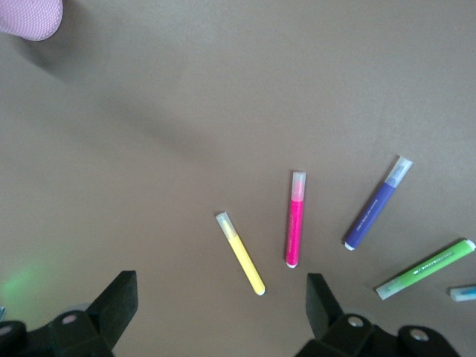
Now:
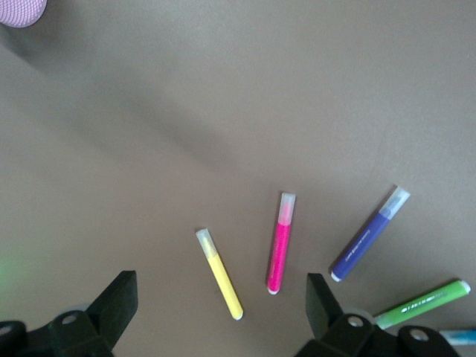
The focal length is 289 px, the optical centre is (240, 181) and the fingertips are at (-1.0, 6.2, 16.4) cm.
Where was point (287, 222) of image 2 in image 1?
[300, 199]
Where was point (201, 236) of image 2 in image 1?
[220, 220]
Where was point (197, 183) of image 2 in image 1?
[213, 170]
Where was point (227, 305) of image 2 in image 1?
[250, 282]
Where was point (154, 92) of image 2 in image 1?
[167, 89]
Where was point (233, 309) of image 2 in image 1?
[255, 285]
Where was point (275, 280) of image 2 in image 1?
[293, 254]
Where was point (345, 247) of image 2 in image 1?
[356, 217]
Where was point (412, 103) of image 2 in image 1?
[407, 77]
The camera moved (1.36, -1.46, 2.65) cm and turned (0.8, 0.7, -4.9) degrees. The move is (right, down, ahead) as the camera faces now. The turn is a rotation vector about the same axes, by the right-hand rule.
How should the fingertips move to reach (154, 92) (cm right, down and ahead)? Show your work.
In image 1: (167, 89)
Lens distortion: small
Corrected for the turn = (167, 89) rotated by (-0.8, -0.7, 4.9) degrees = (172, 87)
Parallax in x = 172 - 154 = 18 px
Pixels from centre = 172 - 240 = -68 px
Depth = (focal length * move right - pixels from centre * move ahead) / parallax = (289 * 1.36 - (-68) * 2.65) / 18 = (393.04 - (-180.2)) / 18 = 573.24 / 18 = 31.8 cm
Right of the camera = (x - centre x) * depth / focal length = (154 - 240) * 31.8 / 289 = -9.5 cm
Down from the camera = (y - centre y) * depth / focal length = (92 - 181) * 31.8 / 289 = -9.8 cm
From the fingertips = (right, down, depth) - fingertips = (-9.5, -9.8, 31.8) - (-1.0, 6.2, 16.4) = (-8.5, -16.0, 15.4) cm
Between the fingers? no
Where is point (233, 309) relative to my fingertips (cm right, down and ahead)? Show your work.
In image 1: (255, 285)
Lens distortion: small
Corrected for the turn = (255, 285) rotated by (-0.8, -0.7, 4.9) degrees = (242, 290)
Parallax in y = 290 - 309 = -19 px
Pixels from centre = 290 - 181 = 109 px
Depth = (focal length * move down - pixels from centre * move ahead) / parallax = (289 * (-1.46) - 109 * 2.65) / (-19) = (-421.94 - 288.85) / (-19) = -710.79 / (-19) = 37.4 cm
Right of the camera = (x - centre x) * depth / focal length = (233 - 240) * 37.4 / 289 = -0.9 cm
Down from the camera = (y - centre y) * depth / focal length = (309 - 181) * 37.4 / 289 = 16.6 cm
From the fingertips = (right, down, depth) - fingertips = (-0.9, 16.6, 37.4) - (-1.0, 6.2, 16.4) = (0.1, 10.4, 21.0) cm
Between the fingers? no
